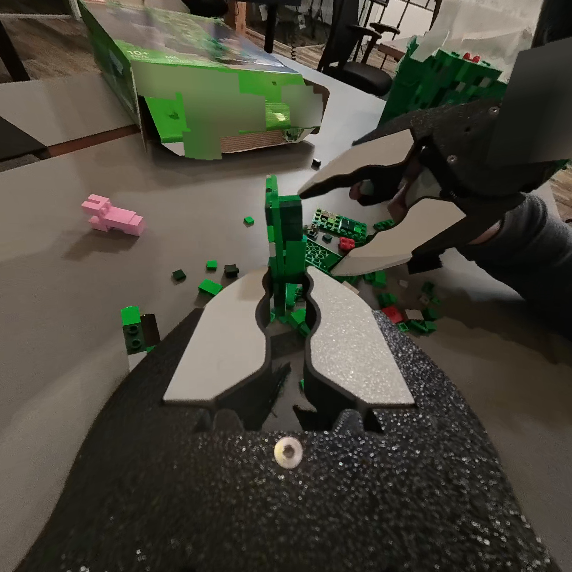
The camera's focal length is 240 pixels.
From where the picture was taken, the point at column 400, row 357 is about 3 inches away.
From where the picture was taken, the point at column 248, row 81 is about 12 inches away.
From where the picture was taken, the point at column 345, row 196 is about 13 inches away.
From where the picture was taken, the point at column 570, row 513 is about 6 inches away.
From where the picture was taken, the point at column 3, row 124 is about 10 inches away.
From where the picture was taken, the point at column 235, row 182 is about 11 inches away.
